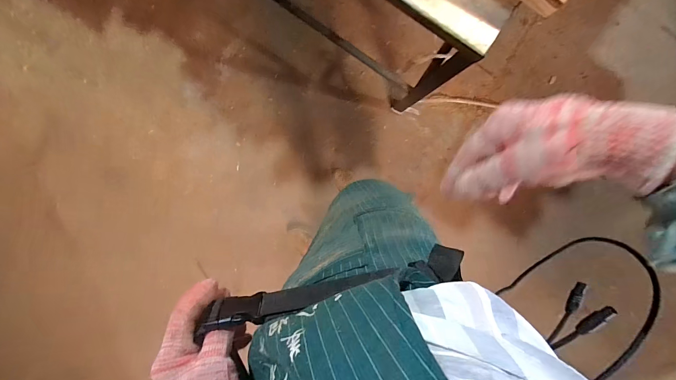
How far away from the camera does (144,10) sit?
1.10 m

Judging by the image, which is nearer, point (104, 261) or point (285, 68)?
point (285, 68)

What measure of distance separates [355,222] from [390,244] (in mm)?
92

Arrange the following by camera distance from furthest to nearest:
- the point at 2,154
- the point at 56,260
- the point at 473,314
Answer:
the point at 56,260
the point at 2,154
the point at 473,314

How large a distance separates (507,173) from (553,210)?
114.0cm

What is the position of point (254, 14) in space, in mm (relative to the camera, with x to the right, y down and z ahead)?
(-295, -617, 1100)

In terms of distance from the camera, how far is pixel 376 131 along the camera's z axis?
1145mm

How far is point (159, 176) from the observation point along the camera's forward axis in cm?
116.1

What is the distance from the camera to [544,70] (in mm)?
1170

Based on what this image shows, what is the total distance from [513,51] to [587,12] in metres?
0.29

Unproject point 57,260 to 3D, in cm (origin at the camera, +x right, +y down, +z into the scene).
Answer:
(-110.7, 28.0, 122.1)

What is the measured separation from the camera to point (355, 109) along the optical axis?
1149 millimetres

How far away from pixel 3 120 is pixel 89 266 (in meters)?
0.61

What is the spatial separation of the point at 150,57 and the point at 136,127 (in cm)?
25.7

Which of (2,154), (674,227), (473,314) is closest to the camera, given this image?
(674,227)

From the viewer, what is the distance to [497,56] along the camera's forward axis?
1.17 m

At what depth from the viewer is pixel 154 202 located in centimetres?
117.3

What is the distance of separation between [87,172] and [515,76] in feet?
5.34

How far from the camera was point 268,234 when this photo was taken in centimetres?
118.9

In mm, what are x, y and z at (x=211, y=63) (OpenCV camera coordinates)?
(-458, -458, 1131)

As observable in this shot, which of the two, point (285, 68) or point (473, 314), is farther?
point (285, 68)

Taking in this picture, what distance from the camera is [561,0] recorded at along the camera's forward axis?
0.47 m

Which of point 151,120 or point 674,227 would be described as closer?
point 674,227
